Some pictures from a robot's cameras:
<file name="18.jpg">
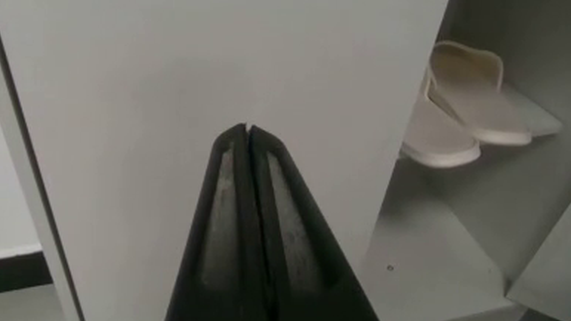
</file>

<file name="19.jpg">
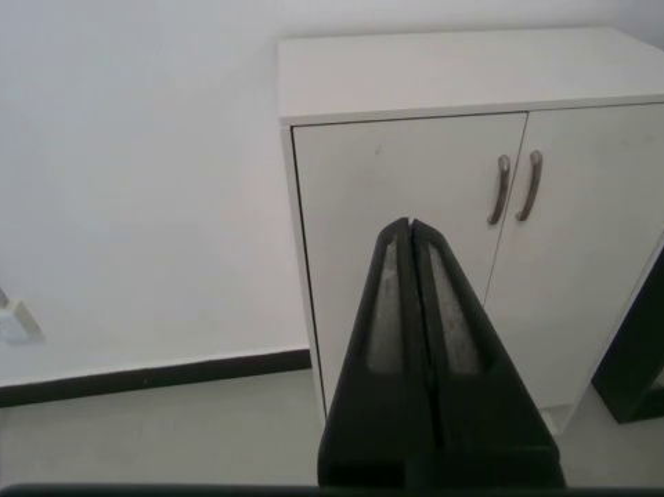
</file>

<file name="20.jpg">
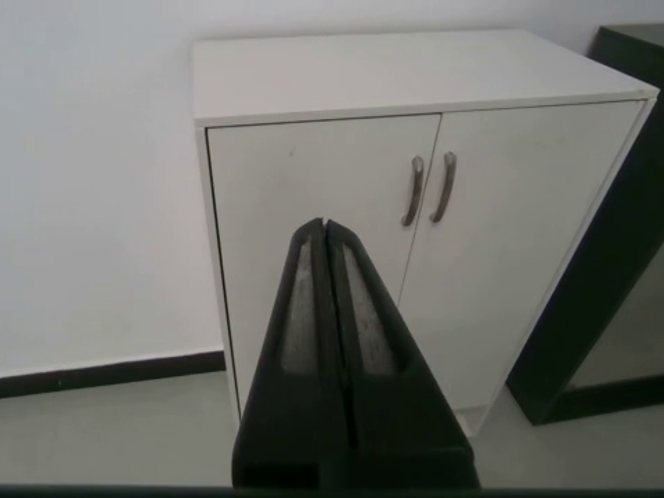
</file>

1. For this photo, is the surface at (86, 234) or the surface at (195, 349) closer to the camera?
surface at (86, 234)
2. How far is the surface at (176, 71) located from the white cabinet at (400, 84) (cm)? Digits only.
38.2
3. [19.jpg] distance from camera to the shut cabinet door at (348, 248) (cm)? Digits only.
67.5
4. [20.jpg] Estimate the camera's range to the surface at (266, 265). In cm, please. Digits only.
69.0
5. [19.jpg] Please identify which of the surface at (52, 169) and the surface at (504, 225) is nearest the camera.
surface at (504, 225)
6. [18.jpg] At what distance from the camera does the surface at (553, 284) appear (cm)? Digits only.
61.2
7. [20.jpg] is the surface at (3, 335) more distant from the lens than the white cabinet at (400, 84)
Yep
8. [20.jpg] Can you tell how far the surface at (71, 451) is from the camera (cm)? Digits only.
98.7
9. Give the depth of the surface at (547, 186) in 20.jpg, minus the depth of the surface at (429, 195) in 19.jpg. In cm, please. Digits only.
9.7
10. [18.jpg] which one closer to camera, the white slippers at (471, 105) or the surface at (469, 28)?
white slippers at (471, 105)
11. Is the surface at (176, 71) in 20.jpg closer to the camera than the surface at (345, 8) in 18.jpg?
Nope
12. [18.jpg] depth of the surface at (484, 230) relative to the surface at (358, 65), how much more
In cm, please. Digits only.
37.1
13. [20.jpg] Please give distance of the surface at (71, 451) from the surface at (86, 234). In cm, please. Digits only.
53.3
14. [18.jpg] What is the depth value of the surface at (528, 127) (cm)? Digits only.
55.1
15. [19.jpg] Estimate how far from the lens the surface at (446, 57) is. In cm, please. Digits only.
66.5
